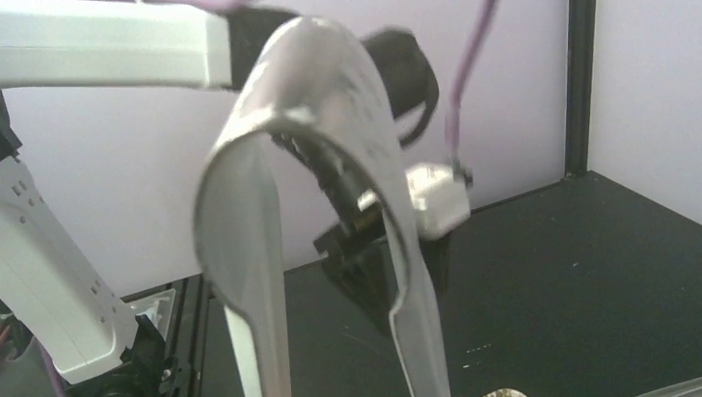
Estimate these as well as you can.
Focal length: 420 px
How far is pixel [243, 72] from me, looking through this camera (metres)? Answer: About 0.286 metres from the camera.
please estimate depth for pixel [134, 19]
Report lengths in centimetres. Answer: 26.4 centimetres, roughly.
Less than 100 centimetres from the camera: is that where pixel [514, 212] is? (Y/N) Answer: Y
